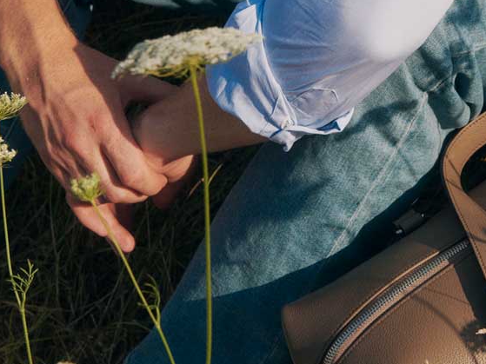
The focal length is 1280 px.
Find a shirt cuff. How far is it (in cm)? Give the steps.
Position in the image: (265, 90)
Opposite edges: (227, 23), (307, 134)
Apparent span = sqrt((307 - 227)^2 + (134 - 23)^2) = 137 px
True span: about 11.8 cm
Distance = focal length * true span / apparent span = 1280 * 11.8 / 137 = 110.2 cm
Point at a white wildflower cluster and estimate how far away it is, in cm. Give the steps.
Position in the image: (185, 51)
Opposite edges: (112, 72), (260, 36)
Apparent span = sqrt((260 - 112)^2 + (72 - 36)^2) = 152 px
True span: about 10.8 cm
Distance = focal length * true span / apparent span = 1280 * 10.8 / 152 = 90.9 cm
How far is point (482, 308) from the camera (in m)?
1.152
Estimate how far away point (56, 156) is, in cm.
123.7
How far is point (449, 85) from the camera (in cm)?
122.9
